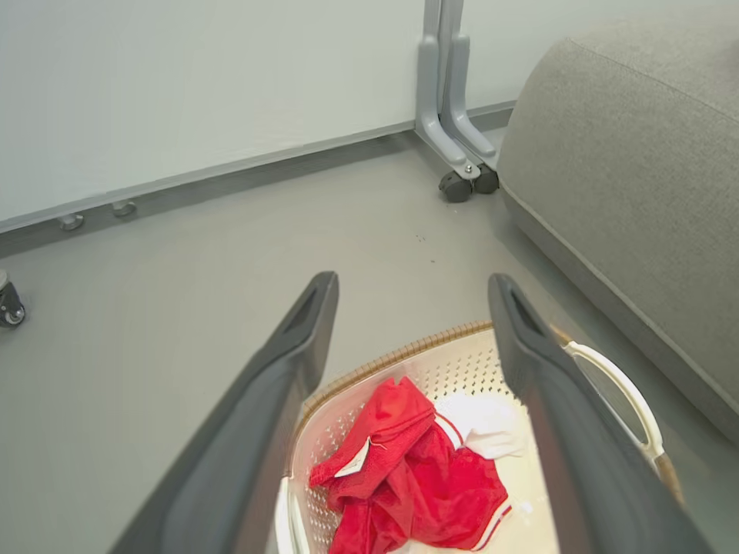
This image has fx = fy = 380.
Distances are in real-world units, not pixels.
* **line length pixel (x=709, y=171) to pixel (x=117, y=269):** 83.7 centimeters.
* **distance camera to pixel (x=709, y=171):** 32.3 centimeters.
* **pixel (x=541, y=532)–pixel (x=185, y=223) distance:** 75.4 centimeters.
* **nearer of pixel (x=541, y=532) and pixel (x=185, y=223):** Pixel (x=541, y=532).
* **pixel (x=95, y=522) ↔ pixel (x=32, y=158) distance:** 52.9 centimeters.
